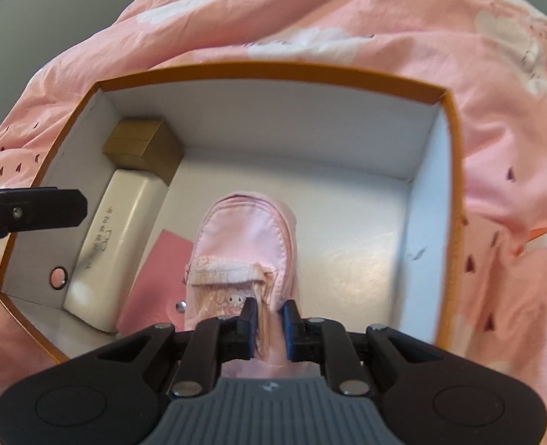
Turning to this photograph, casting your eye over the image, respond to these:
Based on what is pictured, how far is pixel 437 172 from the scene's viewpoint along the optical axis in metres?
0.15

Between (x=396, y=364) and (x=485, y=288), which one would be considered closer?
(x=396, y=364)

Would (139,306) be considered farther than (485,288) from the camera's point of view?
Yes

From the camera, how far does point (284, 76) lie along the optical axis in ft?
0.57

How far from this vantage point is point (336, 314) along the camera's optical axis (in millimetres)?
208

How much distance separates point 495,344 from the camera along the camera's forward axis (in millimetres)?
150

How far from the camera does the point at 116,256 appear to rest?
0.23m

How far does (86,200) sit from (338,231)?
0.612 ft

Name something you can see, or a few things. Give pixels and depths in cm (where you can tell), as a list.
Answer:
- orange-rimmed cardboard box (451, 195): 12.3 cm
- pale pink zip pouch (244, 245): 15.6 cm
- cream glasses case (118, 245)

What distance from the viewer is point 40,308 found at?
0.597 feet

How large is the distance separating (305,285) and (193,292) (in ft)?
0.32

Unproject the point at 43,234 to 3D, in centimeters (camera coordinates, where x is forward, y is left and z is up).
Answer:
(19.1, 20.3, -0.7)

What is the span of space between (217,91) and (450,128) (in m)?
0.17

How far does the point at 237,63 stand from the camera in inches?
6.75

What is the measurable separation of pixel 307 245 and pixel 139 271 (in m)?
0.16

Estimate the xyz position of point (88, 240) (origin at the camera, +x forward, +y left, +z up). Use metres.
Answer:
(0.240, 0.184, -0.016)

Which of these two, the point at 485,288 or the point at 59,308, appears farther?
the point at 59,308

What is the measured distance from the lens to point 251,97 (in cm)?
20.0
